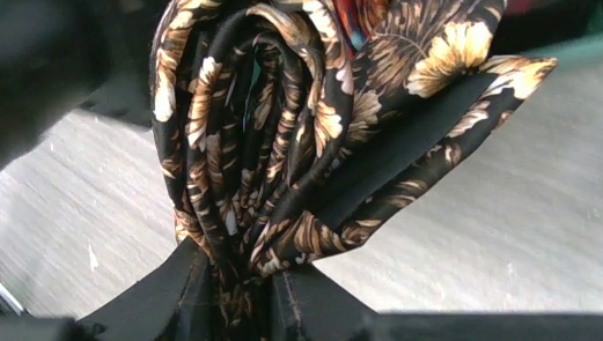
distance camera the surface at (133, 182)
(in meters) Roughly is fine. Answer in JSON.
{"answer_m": 0.41}
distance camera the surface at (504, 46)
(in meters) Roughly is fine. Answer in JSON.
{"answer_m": 0.22}
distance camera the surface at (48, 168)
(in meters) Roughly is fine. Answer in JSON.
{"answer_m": 0.47}
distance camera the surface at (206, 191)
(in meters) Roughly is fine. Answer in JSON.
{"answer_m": 0.10}
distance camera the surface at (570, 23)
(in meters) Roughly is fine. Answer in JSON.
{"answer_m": 0.21}
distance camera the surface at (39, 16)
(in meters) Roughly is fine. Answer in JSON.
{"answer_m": 0.15}
